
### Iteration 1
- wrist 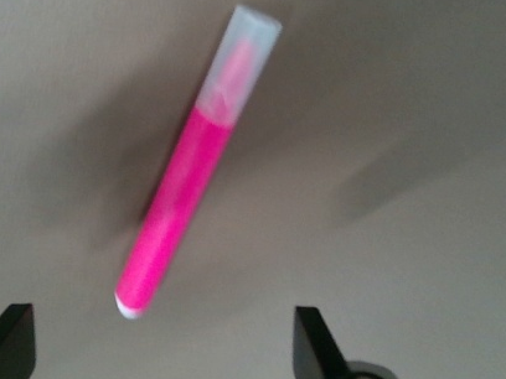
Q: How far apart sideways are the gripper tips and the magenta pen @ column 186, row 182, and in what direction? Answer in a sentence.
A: In the left-right direction, the magenta pen @ column 186, row 182 is displaced from the claw by 0.6 centimetres right.

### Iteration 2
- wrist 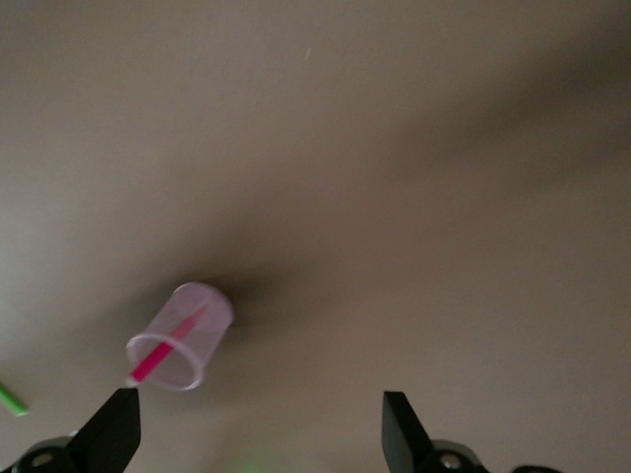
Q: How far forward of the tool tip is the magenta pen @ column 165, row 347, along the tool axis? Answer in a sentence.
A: Projected onto the approach axis, the distance from the fingertips to the magenta pen @ column 165, row 347 comes to 28.9 centimetres.

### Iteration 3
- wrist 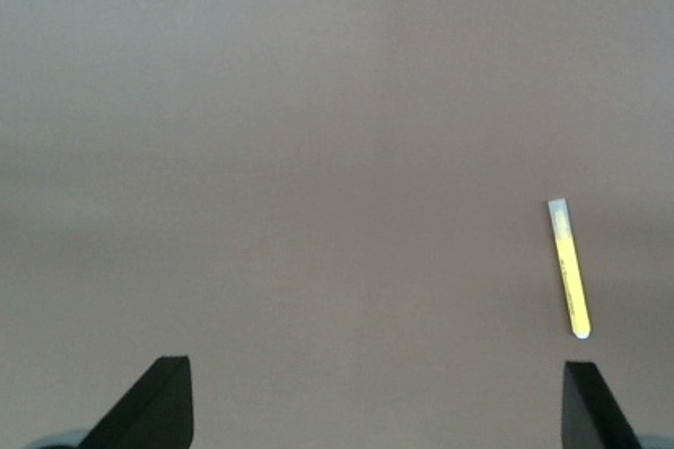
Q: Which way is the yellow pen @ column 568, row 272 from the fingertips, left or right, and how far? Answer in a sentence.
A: The side-to-side move that centers the gripper on the yellow pen @ column 568, row 272 is 14.6 centimetres right.

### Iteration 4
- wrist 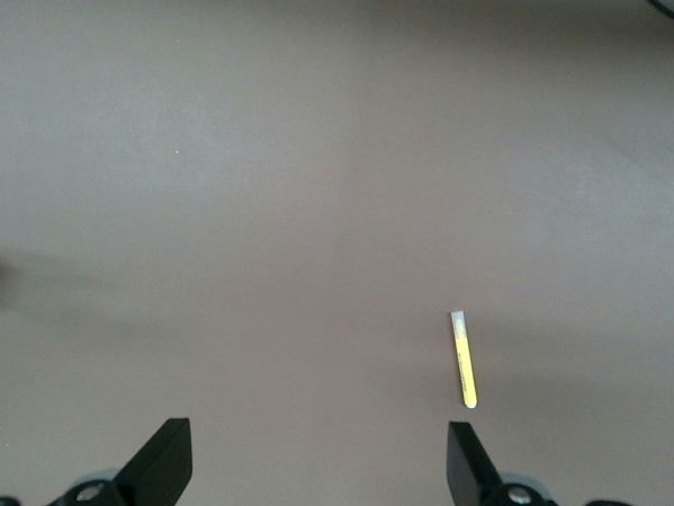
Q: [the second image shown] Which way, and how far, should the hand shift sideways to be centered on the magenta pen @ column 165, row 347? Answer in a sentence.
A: Relative to the jaws, the side-to-side position of the magenta pen @ column 165, row 347 is 12.8 centimetres left.
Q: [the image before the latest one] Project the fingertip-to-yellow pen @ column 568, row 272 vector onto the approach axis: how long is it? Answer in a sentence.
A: The approach depth from the fingertips to the yellow pen @ column 568, row 272 is about 40.4 centimetres.
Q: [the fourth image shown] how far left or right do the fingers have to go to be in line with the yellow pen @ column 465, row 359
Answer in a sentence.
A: To be in line with the yellow pen @ column 465, row 359, the fingertips should slide 16.4 centimetres right.
